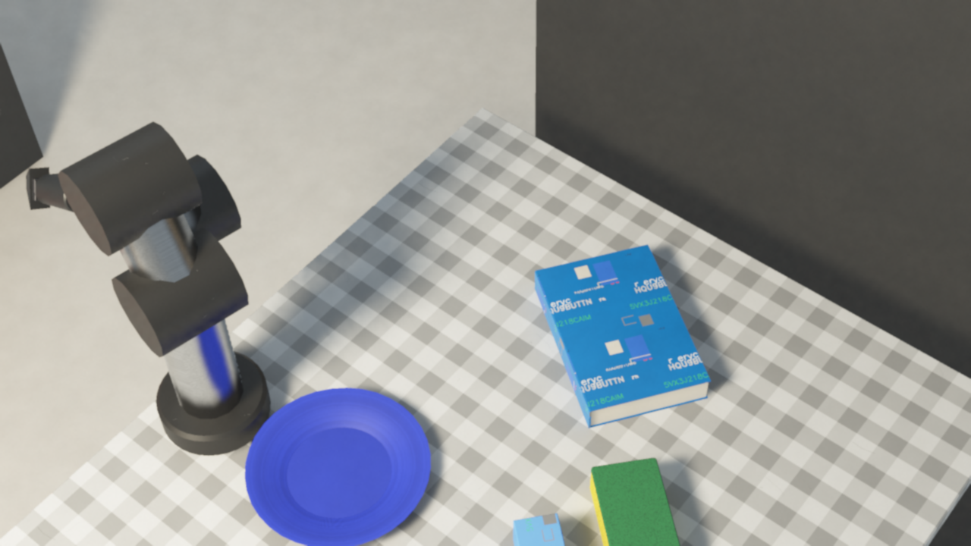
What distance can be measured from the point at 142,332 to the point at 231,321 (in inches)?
42.07

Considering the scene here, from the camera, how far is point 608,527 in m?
1.345

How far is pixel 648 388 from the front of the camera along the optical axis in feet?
4.755

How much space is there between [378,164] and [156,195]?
1371 millimetres

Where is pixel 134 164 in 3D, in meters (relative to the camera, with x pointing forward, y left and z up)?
(1.235, 0.301, 0.093)

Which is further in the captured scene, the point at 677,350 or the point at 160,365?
the point at 160,365

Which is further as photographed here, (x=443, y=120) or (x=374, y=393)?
(x=443, y=120)

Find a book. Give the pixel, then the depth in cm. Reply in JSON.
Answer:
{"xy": [620, 336], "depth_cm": 149.1}

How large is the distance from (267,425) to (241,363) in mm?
73

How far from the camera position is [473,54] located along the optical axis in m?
2.777

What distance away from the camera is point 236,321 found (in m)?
2.386

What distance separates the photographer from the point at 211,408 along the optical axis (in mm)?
1419

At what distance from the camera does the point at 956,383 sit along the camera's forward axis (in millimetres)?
1483

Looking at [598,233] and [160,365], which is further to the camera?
[160,365]

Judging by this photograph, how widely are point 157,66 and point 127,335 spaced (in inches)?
25.36

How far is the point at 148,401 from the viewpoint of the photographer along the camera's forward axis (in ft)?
7.511

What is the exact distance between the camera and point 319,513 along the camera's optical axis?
139.9 cm

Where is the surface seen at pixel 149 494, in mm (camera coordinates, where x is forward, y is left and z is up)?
(1421, 331, -219)
